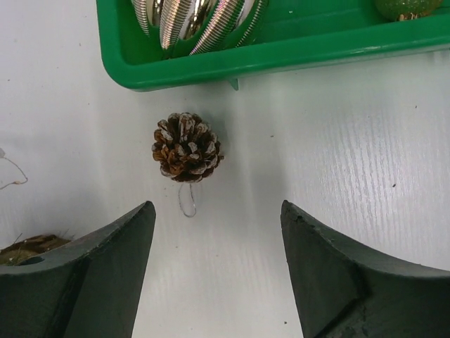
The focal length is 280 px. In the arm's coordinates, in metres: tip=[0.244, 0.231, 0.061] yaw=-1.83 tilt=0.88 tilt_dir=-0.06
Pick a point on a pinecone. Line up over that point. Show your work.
Pinecone: at (186, 148)
Going straight down, the gripper lands at: (234, 198)
Error right in the image ≈ -0.023 m
Error up in the image ≈ 0.033 m
Image right, in the arm's axes = (cos(yaw), sin(yaw)) = (cos(-1.83), sin(-1.83)) = (-0.256, -0.967)
Image up, in the arm's axes = (-sin(yaw), cos(yaw)) = (0.967, -0.256)
Move = error right × image right + error up × image up = -0.023 × (-0.256, -0.967) + 0.033 × (0.967, -0.256) = (0.038, 0.014) m
New position = tip + move = (0.244, 0.231) + (0.038, 0.014) = (0.282, 0.245) m
Distance to move = √(0.038² + 0.014²) = 0.040 m
Lined up before moving (within 0.02 m)? 0.040 ≥ 0.02, so no
